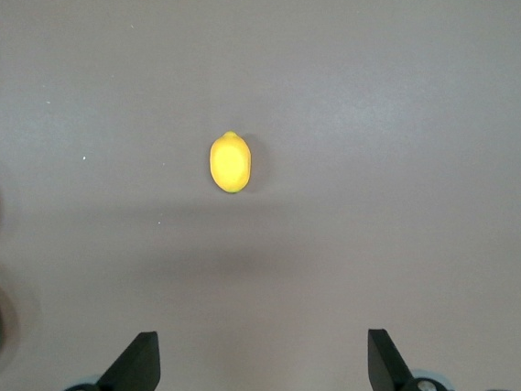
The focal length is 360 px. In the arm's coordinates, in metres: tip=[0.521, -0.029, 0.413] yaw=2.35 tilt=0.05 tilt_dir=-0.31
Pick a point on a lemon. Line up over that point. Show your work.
Lemon: at (231, 151)
Where the gripper would land: (290, 208)
Error right in the image ~ -0.083 m
Error up in the image ~ 0.091 m
Image right, in the arm's axes = (cos(yaw), sin(yaw)) = (cos(2.35), sin(2.35)) = (-0.703, 0.711)
Image up, in the arm's axes = (-sin(yaw), cos(yaw)) = (-0.711, -0.703)
Move = error right * image right + error up * image up = -0.083 * (-0.703, 0.711) + 0.091 * (-0.711, -0.703) = (-0.006, -0.123) m
Goal = tip + move = (0.521, -0.029) + (-0.006, -0.123) = (0.515, -0.152) m
Distance to move = sqrt((-0.006)**2 + (-0.123)**2) = 0.123 m
Already lined up (within 0.02 m)? 0.123 >= 0.02, so no
